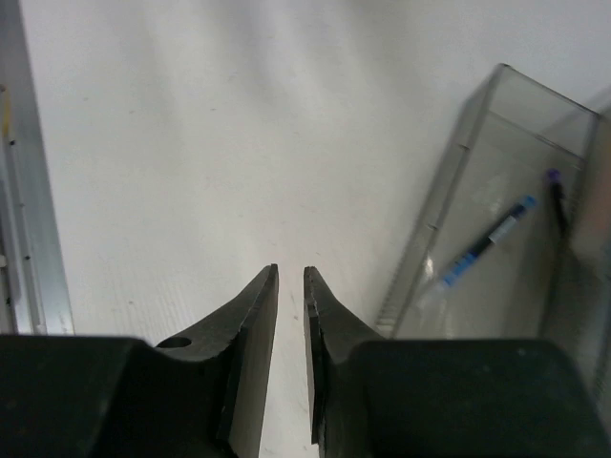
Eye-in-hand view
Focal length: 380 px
Does the dark pen at x=557, y=196 fall at a range of less than 80cm from the camera? Return a boolean.
true

I need the actual distance from the dark pen at x=557, y=196 to point x=280, y=263, not the on-screen one. Roughly is fine. Answer in a sentence.
They're about 25cm apart.

Point x=305, y=305 is how far from the camera? Roughly is fine. Answer in a sentence.
It's about 12cm away.

depth of point x=389, y=19
Roughly is fine. Answer in a sentence.
Its depth is about 35cm.

Report the depth value at point x=280, y=263. Roughly is fine. Tell me briefly.
Approximately 29cm.

Give me the direct distance from point x=389, y=19 to point x=248, y=199. Roughly is fine. Tell me briefly.
approx 22cm

Which is farther out, point x=431, y=154 or point x=4, y=328? Answer in a sentence.
Point x=431, y=154 is the more distant one.

need distance point x=305, y=305 to point x=4, y=328
Roughly is fine. Tell me briefly.
Just about 25cm.

